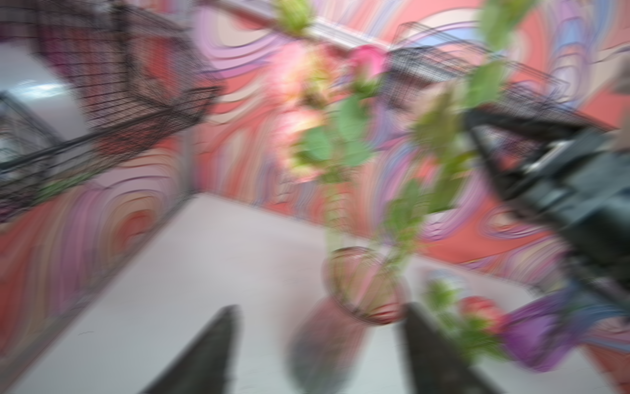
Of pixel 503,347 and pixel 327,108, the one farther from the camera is pixel 503,347.
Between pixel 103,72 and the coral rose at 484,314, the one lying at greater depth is the coral rose at 484,314.
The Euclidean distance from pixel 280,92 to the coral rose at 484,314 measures 63.7 cm.
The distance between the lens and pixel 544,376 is 48.3 cm.
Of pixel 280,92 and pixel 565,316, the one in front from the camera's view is pixel 280,92.
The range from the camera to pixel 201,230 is 53.1 cm.
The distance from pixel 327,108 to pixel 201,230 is 46.2 cm.
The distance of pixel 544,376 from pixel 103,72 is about 98.9 cm.
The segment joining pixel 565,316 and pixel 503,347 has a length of 14.1 cm.
